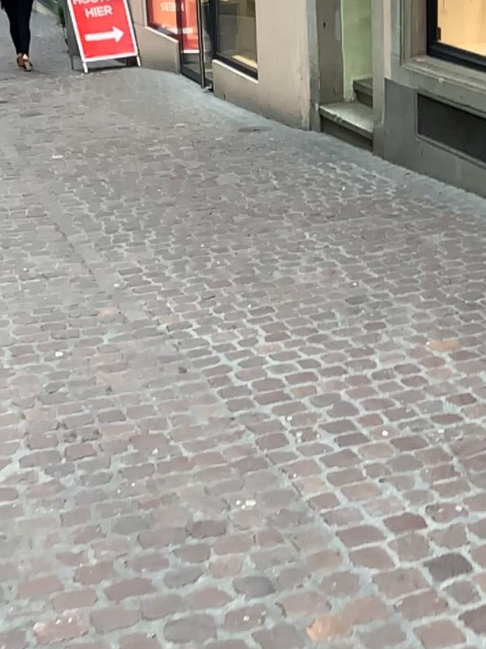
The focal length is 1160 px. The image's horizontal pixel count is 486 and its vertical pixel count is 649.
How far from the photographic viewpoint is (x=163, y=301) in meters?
4.70

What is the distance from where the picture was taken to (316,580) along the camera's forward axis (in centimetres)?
271

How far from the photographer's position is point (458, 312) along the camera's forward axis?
4.33 m

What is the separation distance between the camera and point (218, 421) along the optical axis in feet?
11.8

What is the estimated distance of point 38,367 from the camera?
4.13 metres

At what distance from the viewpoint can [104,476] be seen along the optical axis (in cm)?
329

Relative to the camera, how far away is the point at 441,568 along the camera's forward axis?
2701 millimetres

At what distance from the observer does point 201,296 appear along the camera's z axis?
15.5 feet

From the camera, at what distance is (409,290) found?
4.61 meters
